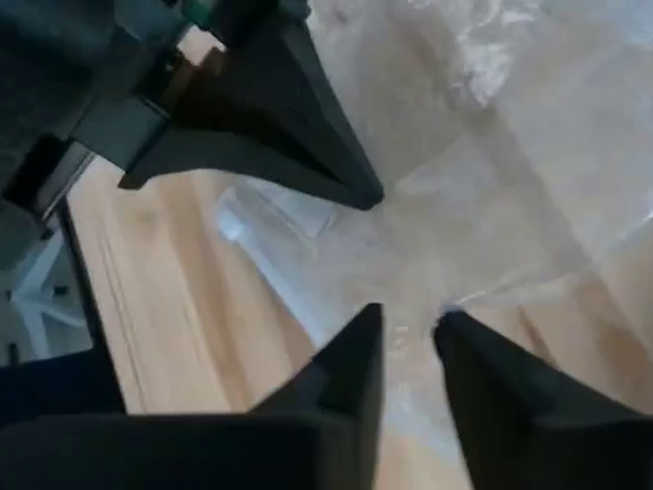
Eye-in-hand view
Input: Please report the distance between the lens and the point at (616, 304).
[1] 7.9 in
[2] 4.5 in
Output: 2
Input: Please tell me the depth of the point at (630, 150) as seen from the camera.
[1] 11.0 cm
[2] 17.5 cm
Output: 1
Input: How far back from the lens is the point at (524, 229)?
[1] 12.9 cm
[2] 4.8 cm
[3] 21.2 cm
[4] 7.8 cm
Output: 1
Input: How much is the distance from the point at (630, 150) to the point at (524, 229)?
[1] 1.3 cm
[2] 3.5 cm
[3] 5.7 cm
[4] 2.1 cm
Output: 2
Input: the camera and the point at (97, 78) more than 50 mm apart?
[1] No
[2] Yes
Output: 2
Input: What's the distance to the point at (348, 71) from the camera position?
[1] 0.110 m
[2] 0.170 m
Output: 2
